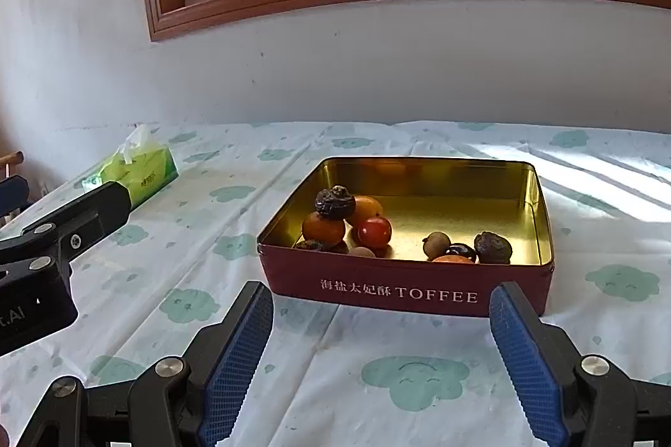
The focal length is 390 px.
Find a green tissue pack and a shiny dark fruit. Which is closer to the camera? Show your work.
Green tissue pack: pixel (143, 165), depth ≈ 50.7 cm
Shiny dark fruit: pixel (335, 203), depth ≈ 35.7 cm
Compare the depths: 35.7 < 50.7
Answer: shiny dark fruit
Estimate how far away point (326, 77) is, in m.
0.817
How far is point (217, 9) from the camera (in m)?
0.805
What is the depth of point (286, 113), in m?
0.888
